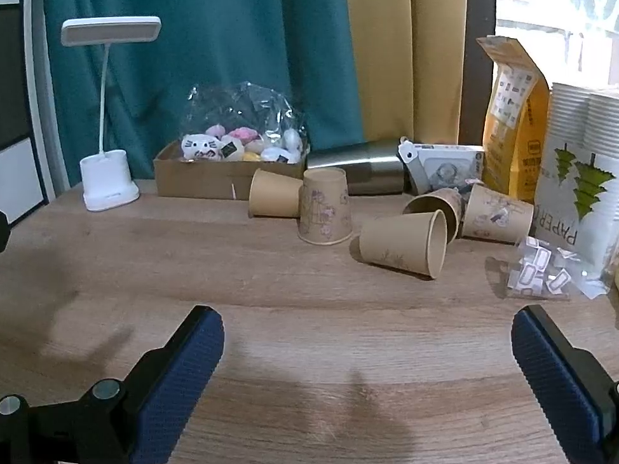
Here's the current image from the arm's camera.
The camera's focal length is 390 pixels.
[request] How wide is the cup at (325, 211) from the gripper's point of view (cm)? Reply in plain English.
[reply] In reality, the cup at (325, 211) is 6.4cm wide.
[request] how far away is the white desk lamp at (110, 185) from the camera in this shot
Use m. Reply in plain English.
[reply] The range from the camera to the white desk lamp at (110, 185) is 0.578m.
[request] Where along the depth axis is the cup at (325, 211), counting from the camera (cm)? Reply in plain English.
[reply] Looking through the camera, the cup at (325, 211) is about 48.5cm away.
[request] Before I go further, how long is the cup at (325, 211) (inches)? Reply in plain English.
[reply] The longest measurement of the cup at (325, 211) is around 3.9in.
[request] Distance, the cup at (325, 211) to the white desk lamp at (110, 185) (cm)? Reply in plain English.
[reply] Straight-line distance, the cup at (325, 211) to the white desk lamp at (110, 185): 41.0cm.
